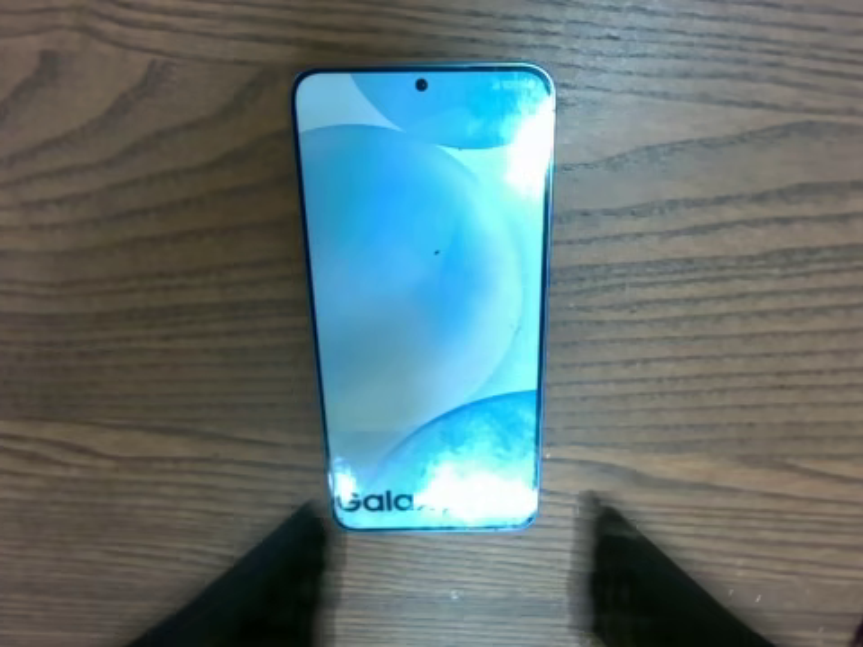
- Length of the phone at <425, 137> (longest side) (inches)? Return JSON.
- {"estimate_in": 6.1}
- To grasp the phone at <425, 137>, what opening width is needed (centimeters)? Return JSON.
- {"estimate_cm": 7.3}
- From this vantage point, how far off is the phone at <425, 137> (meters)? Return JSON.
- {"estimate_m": 0.166}
